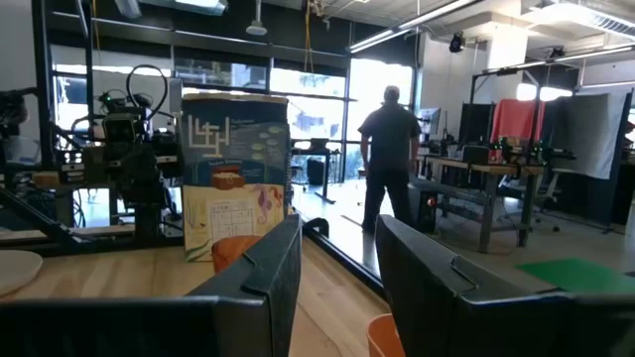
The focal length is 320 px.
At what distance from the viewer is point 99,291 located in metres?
0.50

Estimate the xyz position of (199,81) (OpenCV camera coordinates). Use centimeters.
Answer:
(-133.0, -112.5, 370.9)

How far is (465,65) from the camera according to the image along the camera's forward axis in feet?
14.37

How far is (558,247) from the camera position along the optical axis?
9.879 ft

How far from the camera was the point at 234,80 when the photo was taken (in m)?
3.88

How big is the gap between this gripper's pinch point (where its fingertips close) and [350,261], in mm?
546

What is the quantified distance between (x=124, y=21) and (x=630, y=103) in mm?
4394

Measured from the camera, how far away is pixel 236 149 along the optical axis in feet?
1.88

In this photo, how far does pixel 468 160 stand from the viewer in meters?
1.99

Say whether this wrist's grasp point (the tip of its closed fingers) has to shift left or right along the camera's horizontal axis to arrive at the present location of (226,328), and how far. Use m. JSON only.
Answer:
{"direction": "left", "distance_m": 0.021}

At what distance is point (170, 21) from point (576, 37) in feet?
17.25

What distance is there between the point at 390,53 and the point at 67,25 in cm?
370.5

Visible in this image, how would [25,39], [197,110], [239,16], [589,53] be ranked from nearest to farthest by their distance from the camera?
1. [197,110]
2. [25,39]
3. [239,16]
4. [589,53]

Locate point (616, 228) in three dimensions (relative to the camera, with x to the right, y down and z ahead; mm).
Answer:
(3358, 549, 3561)

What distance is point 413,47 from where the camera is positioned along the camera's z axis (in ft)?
15.17

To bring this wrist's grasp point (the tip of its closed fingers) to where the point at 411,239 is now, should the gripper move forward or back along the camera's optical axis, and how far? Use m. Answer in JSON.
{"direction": "back", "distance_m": 0.025}

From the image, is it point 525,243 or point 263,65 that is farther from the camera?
point 263,65

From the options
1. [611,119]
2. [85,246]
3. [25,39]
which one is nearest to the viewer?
[85,246]

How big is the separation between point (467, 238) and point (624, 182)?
2.04 metres

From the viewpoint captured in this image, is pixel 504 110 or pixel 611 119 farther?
pixel 611 119

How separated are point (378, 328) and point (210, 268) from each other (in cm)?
37.8

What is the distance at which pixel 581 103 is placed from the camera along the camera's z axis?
2.33 m

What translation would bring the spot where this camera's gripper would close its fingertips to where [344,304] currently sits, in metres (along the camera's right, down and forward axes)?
(0.036, 0.180, 0.399)

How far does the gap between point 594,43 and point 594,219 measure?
2497mm

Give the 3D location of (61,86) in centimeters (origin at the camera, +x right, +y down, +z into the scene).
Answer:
(-202.9, -73.9, 254.9)

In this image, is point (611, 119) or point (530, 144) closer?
point (530, 144)

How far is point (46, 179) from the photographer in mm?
1055
